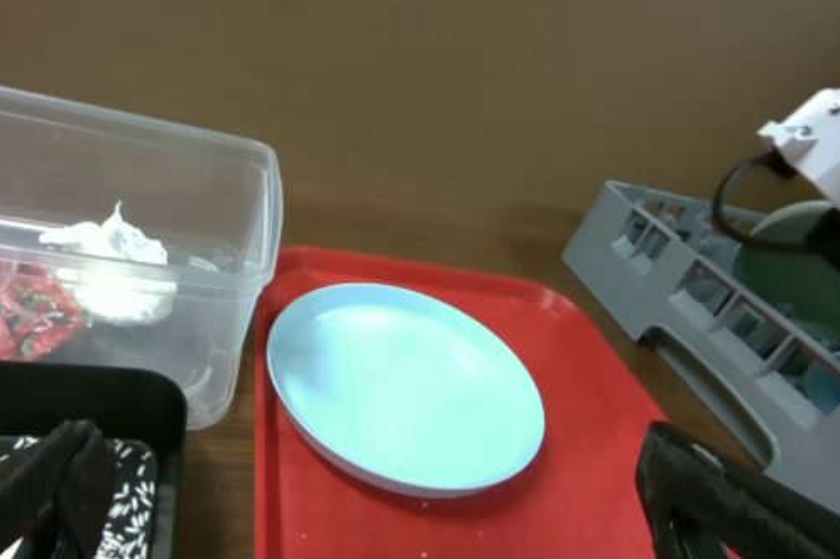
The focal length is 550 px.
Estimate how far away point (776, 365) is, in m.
0.407
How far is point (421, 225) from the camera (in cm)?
61.0
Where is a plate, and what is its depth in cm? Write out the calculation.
Pixel: (406, 389)
Edges: (273, 326), (533, 456)
Size in pixels = sqrt((533 - 273)^2 + (456 - 326)^2) = 291 px
True size: about 18.2 cm
Depth = focal length * true size / size in pixels = 550 * 18.2 / 291 = 34.4 cm
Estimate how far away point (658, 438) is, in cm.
8.8
